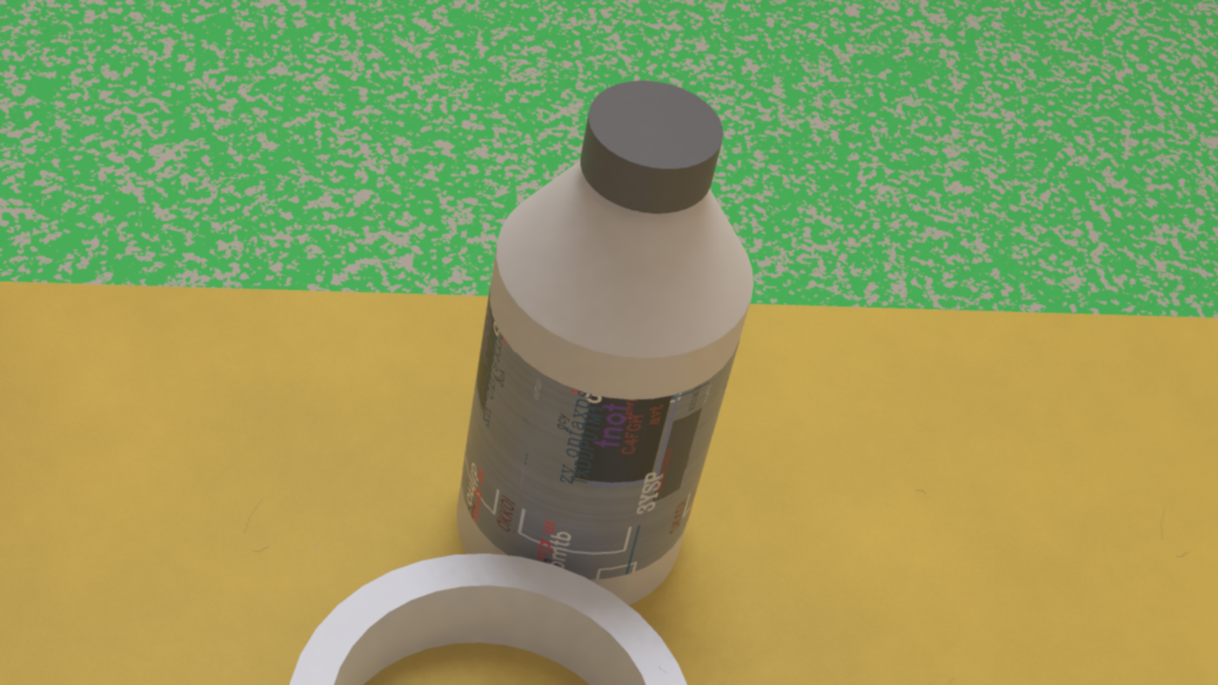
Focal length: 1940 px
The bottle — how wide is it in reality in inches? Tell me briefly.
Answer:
About 2.3 inches.
